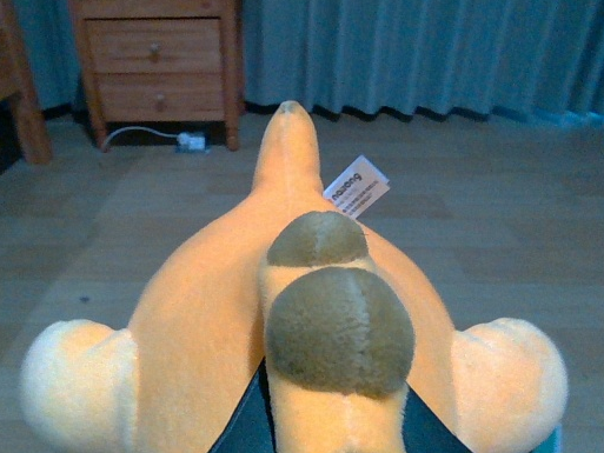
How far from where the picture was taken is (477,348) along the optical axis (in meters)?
0.16

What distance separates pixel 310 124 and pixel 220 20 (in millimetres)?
1186

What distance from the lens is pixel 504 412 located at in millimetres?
151

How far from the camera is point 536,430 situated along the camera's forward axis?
155mm

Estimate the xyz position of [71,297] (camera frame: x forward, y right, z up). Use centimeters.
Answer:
(87.4, -44.4, -13.6)

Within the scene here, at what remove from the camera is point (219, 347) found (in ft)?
0.40

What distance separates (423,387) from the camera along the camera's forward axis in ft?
0.44

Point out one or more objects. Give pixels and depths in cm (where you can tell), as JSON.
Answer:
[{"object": "wooden floor", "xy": [558, 232]}, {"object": "grey curtain", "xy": [429, 19]}, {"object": "plush toy", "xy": [194, 338], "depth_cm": 12.9}, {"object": "nightstand", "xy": [152, 48], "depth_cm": 130.3}, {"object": "white label", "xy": [357, 186]}]

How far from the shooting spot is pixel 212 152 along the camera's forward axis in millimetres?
1423

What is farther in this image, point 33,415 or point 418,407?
point 33,415

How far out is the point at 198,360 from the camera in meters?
0.12

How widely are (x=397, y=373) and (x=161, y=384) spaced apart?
8.4 centimetres

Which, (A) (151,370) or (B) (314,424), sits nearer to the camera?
(B) (314,424)

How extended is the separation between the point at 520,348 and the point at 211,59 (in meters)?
1.32

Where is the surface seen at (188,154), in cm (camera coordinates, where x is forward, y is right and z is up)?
(140.4, -34.4, 21.8)

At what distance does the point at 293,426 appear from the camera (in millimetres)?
66

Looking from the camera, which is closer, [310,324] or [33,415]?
[310,324]

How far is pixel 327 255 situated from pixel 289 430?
0.092ft
